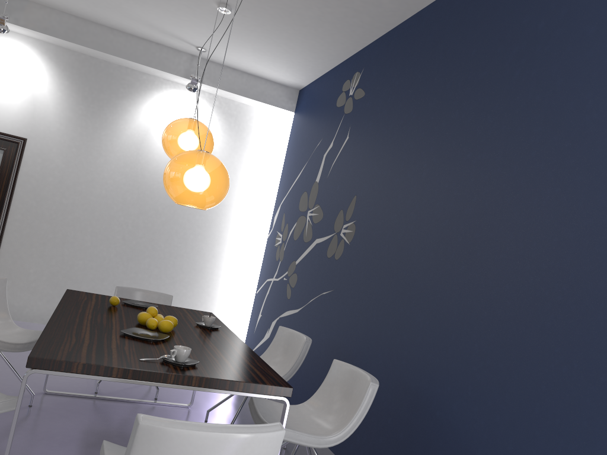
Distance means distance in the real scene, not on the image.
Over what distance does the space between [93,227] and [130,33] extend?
231cm

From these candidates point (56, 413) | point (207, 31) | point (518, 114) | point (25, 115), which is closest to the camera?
point (518, 114)

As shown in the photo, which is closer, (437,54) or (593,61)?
(593,61)

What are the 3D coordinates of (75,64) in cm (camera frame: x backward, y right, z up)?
(-618, -268, 191)

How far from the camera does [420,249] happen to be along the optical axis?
3.45 meters

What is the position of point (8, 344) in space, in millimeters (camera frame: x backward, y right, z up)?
(-3256, -1827, -725)

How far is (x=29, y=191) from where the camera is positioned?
6036mm

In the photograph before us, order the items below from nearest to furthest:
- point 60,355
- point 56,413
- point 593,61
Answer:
1. point 60,355
2. point 593,61
3. point 56,413

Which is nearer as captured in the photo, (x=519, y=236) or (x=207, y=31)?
(x=519, y=236)

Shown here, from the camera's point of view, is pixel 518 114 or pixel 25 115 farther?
pixel 25 115

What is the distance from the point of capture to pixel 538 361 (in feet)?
7.79

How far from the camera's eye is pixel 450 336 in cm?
298

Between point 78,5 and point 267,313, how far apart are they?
3.92 meters

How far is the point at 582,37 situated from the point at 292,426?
8.17 ft

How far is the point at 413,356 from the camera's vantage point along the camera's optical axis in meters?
3.26

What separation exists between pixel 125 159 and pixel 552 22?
16.5 ft

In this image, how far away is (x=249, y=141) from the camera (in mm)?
6926

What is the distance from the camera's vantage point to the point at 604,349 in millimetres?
2092

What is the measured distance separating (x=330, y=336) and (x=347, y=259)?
660mm

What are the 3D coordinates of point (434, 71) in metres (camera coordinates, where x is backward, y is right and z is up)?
(-3.77, 0.94, 1.12)

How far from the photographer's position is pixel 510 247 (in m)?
2.70

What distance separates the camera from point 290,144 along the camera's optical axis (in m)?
6.67

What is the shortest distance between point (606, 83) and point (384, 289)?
6.36ft
